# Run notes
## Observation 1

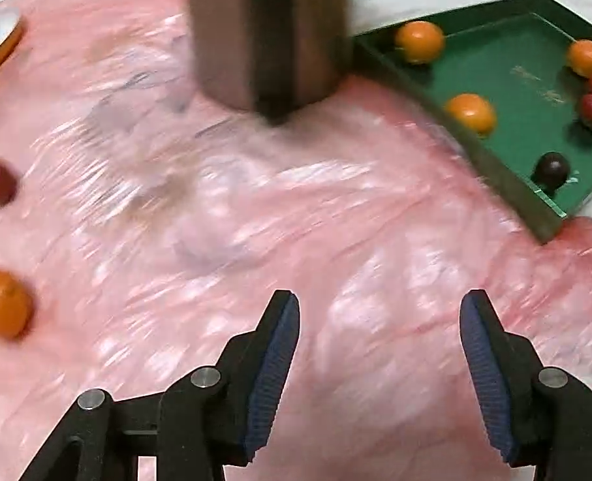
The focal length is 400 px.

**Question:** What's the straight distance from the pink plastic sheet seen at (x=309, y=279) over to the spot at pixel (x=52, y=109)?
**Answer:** ~28.1 cm.

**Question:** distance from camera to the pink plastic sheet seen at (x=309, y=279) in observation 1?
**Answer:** ~20.8 cm.

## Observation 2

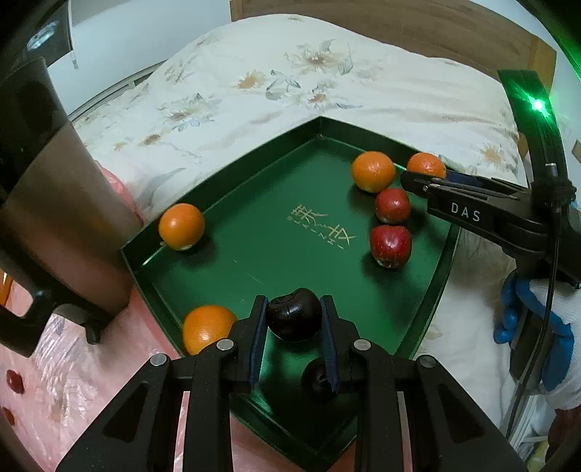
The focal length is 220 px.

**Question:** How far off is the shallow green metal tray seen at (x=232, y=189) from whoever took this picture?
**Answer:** ~22.8 cm.

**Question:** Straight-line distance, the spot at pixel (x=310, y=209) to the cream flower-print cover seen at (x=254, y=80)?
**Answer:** ~44.0 cm.

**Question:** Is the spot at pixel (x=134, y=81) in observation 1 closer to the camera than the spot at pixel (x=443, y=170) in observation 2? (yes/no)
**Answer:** No.

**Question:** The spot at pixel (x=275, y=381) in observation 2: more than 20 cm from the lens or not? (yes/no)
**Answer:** No.

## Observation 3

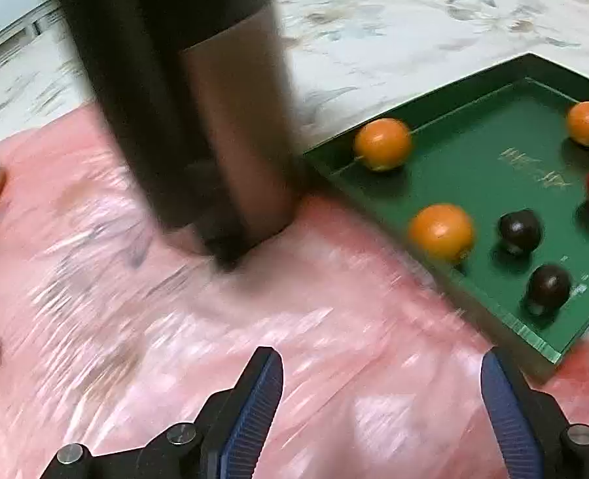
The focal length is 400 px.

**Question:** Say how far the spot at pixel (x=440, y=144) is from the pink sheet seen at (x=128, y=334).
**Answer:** ~28.0 cm.

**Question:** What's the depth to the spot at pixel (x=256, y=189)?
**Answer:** ~26.6 cm.

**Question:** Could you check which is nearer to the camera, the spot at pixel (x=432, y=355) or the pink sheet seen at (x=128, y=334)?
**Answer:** The spot at pixel (x=432, y=355).

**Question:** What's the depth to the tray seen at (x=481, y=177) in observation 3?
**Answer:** ~27.8 cm.

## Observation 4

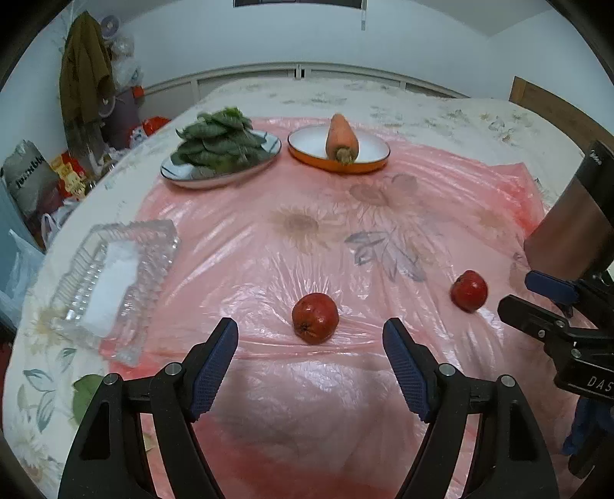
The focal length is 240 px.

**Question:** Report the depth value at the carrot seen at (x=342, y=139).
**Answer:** ~29.8 cm.

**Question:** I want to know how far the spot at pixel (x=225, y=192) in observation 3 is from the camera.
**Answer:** ~25.3 cm.

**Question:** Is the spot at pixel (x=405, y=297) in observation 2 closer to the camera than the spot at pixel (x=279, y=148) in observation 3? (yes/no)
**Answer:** Yes.

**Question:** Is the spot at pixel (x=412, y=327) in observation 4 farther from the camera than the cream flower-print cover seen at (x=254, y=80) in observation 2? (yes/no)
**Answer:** No.

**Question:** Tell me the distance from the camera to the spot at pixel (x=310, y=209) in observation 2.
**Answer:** ~20.6 cm.

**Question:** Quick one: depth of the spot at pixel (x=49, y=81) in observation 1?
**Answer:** ~32.1 cm.

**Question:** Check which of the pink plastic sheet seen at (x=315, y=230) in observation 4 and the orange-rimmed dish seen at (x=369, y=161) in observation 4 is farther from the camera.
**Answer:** The orange-rimmed dish.

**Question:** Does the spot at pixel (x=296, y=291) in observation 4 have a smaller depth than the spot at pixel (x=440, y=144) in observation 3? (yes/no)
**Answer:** Yes.

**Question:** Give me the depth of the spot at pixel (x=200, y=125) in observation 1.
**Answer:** ~29.3 cm.

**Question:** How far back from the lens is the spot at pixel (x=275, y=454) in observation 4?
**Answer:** ~10.4 cm.

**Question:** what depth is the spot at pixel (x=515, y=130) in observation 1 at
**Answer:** ~27.4 cm.

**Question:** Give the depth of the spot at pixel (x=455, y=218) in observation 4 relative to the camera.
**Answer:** ~25.9 cm.

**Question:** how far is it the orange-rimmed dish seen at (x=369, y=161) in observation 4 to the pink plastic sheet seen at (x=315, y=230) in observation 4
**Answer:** ~16.2 cm.

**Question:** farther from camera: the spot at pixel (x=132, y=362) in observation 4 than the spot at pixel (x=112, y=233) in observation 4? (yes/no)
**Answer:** No.

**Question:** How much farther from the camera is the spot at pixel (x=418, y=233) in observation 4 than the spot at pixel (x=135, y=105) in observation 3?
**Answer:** 9.0 cm.

